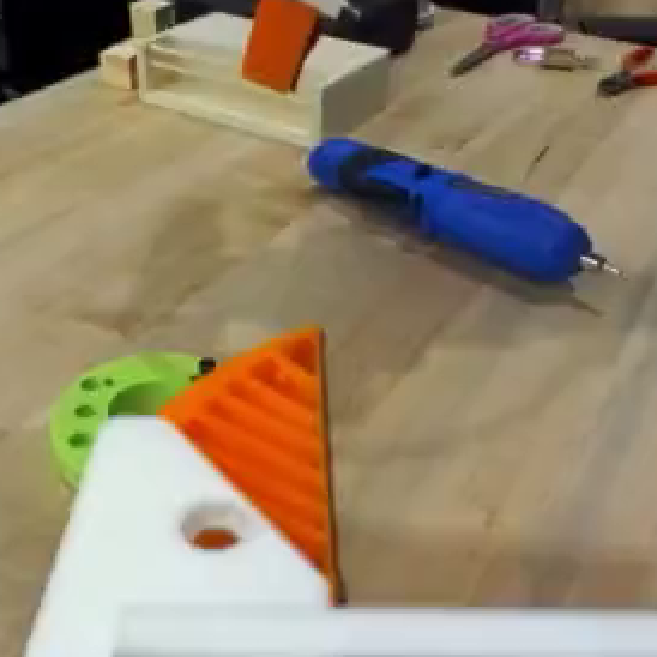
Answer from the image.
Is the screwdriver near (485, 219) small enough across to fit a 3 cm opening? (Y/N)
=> N
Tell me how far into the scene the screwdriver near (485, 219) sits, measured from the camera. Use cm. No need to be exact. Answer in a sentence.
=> The screwdriver near (485, 219) has a depth from the camera of 52 cm.
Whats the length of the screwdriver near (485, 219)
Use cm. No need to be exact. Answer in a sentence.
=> From one end to the other, the screwdriver near (485, 219) is roughly 22 cm.
